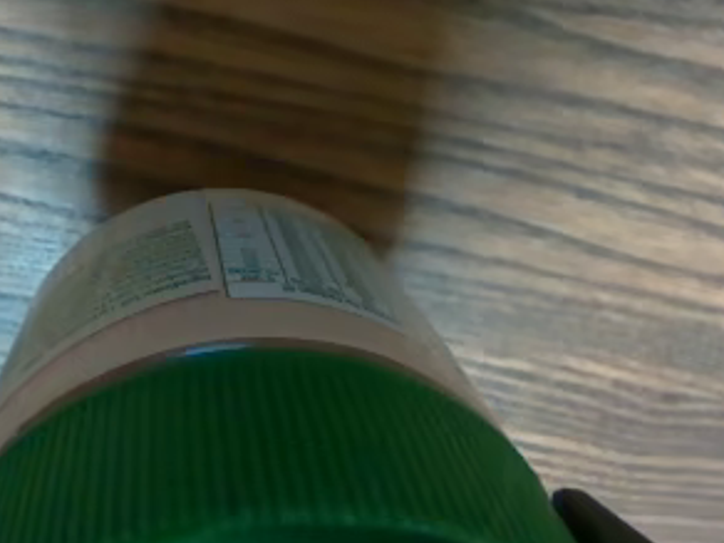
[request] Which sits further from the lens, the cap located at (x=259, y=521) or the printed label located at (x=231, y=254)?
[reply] I think the printed label.
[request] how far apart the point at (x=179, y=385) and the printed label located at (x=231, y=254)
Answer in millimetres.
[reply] 28 millimetres
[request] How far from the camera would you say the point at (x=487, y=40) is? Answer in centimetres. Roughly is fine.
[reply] The point at (x=487, y=40) sits about 13 centimetres away.
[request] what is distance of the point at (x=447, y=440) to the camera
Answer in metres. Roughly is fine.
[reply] Maybe 0.08 metres.
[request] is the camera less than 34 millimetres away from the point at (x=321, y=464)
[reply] No.
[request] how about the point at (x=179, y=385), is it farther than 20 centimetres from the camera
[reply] No.
